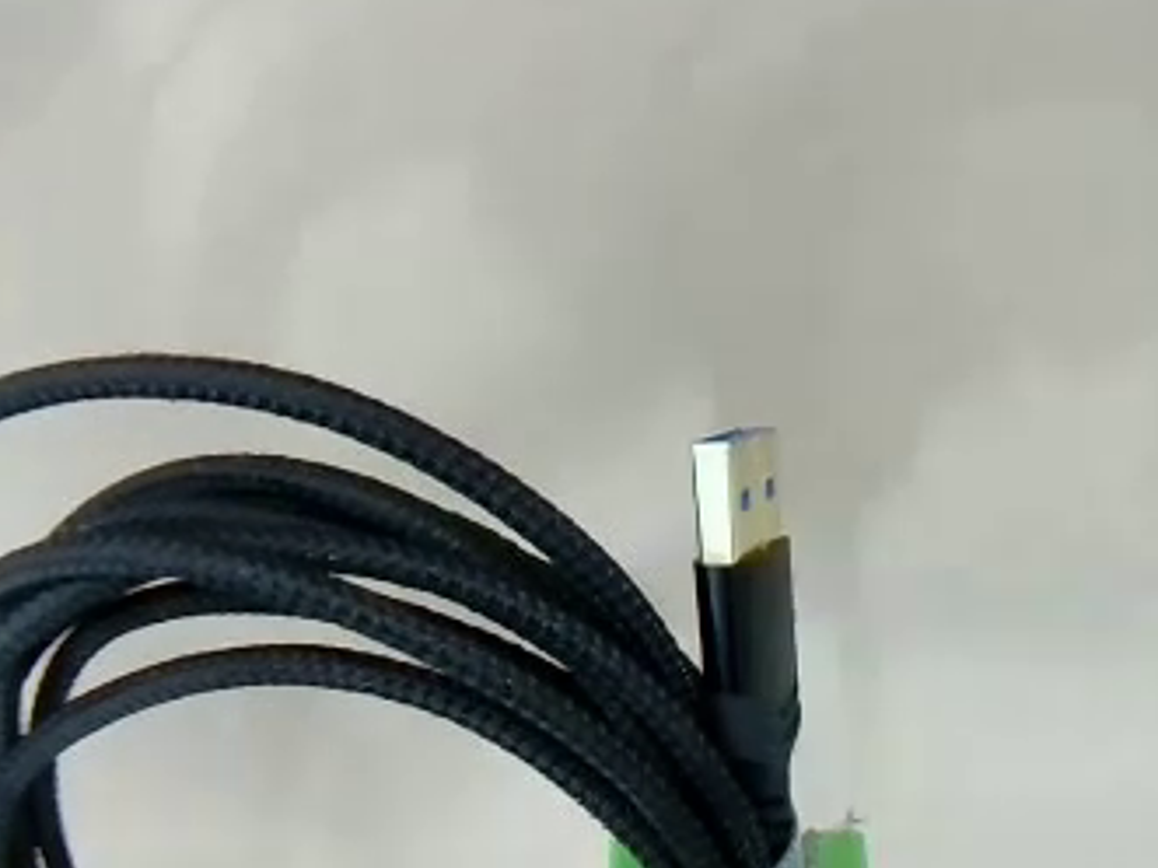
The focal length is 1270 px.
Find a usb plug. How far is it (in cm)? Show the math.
Location: (732, 509)
Opposite edges: (729, 431), (743, 557)
Size in pixels = sqrt((743 - 729)^2 + (557 - 431)^2) = 127 px
True size ≈ 1.2 cm
Distance = focal length * true size / size in pixels = 1270 * 1.2 / 127 = 12.0 cm
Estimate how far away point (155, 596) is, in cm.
12.2
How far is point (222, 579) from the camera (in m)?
0.112
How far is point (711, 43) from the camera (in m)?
0.180
